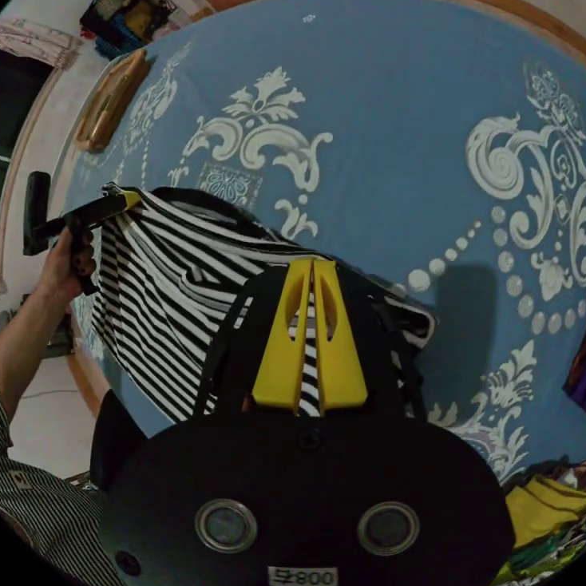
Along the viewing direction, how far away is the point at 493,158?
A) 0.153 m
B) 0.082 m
A) 0.153 m

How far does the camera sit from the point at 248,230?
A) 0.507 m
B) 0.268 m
B) 0.268 m

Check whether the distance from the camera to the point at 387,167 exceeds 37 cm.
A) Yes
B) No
B) No

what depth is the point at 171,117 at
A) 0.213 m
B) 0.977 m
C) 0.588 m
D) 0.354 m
D) 0.354 m

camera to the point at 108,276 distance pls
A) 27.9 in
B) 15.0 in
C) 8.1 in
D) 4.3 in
B) 15.0 in

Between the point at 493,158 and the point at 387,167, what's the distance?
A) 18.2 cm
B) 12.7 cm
B) 12.7 cm

